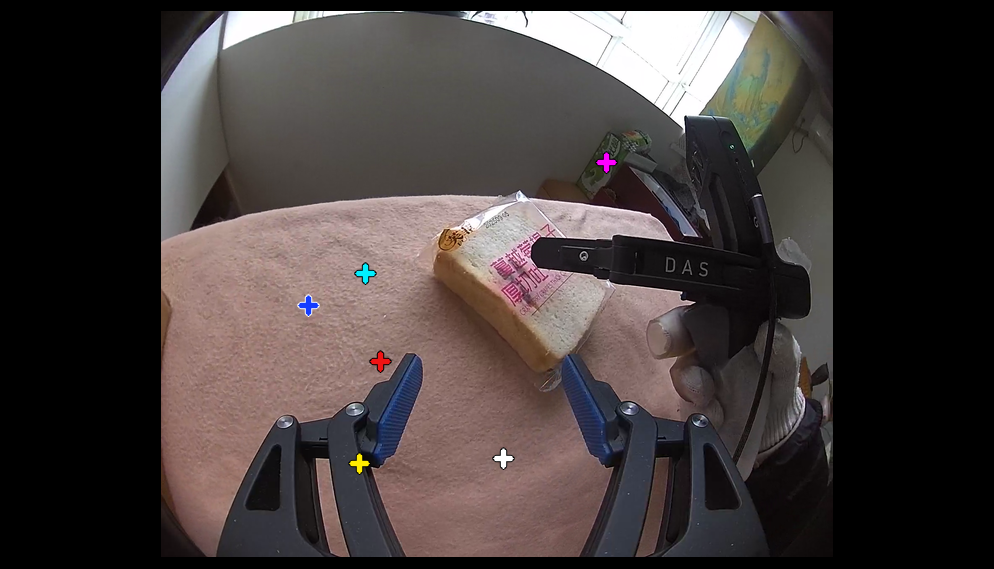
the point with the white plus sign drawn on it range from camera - 0.13 m.
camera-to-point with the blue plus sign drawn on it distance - 0.14 m.
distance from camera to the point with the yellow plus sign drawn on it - 0.05 m.
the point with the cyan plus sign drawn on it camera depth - 0.17 m.
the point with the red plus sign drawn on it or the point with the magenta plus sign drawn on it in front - The point with the red plus sign drawn on it.
